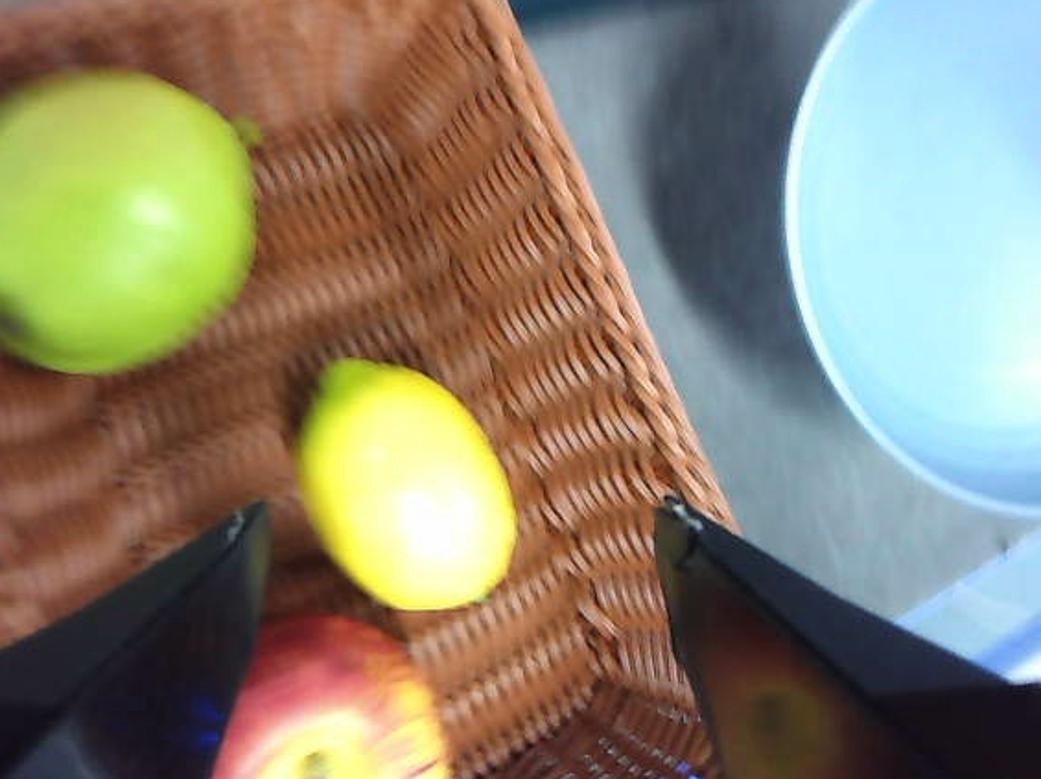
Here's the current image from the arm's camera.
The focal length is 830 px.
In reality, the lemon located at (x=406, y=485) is 5.7 cm wide.
